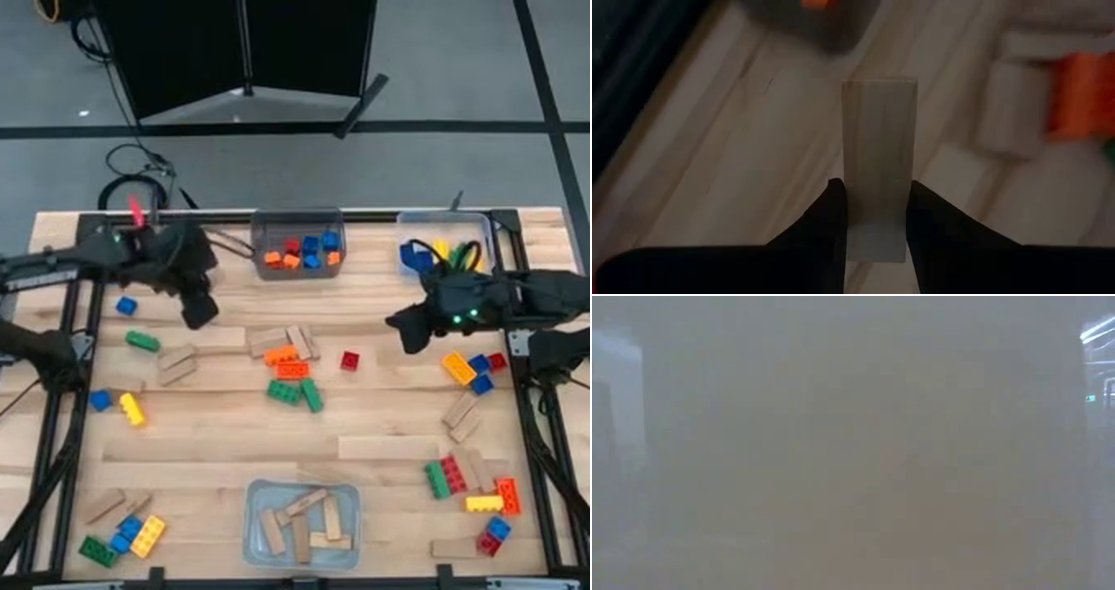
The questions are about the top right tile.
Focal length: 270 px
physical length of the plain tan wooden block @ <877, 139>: 7 cm
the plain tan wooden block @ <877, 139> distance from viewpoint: 9 cm
